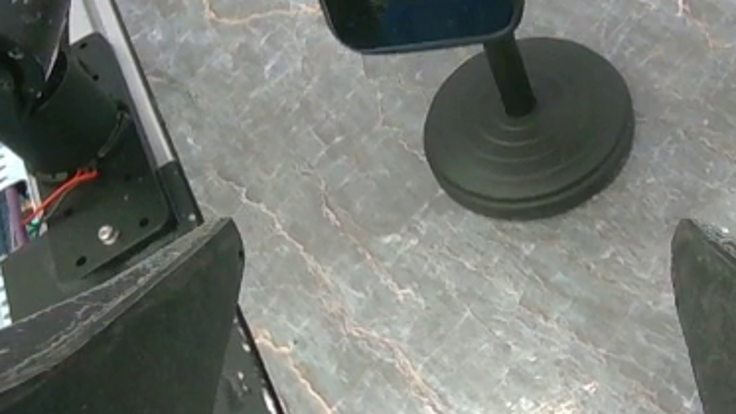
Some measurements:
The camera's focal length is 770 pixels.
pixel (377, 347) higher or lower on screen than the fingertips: Lower.
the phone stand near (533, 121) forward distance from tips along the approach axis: 18.1 cm.
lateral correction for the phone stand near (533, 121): Right.
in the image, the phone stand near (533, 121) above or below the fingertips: Above.
